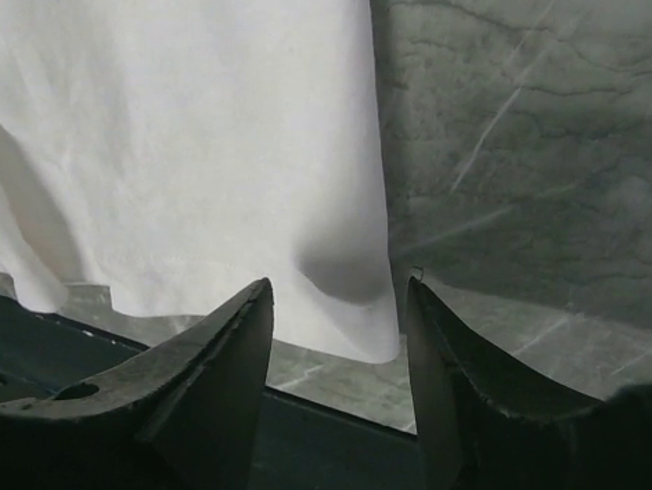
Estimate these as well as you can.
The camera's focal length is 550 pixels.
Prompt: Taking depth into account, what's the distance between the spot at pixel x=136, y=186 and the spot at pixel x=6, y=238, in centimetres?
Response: Approximately 5.9 centimetres.

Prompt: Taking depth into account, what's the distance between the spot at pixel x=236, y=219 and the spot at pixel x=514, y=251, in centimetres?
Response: Approximately 8.1 centimetres.

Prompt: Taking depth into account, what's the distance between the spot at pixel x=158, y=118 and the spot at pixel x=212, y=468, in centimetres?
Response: Approximately 9.9 centimetres.

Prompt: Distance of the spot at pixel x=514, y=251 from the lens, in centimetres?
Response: About 14.1 centimetres from the camera.

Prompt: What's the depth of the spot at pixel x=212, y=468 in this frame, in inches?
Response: Somewhere near 3.7 inches.

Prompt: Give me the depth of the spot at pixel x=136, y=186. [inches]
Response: 6.9 inches, roughly.

